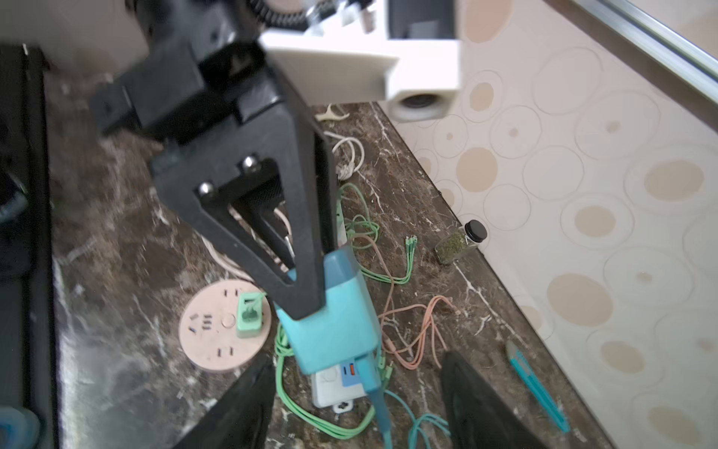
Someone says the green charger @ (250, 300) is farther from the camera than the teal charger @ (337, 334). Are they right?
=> Yes
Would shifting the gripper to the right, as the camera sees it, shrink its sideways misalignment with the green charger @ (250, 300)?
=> No
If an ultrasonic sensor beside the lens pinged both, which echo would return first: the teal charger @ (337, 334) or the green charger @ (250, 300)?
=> The teal charger
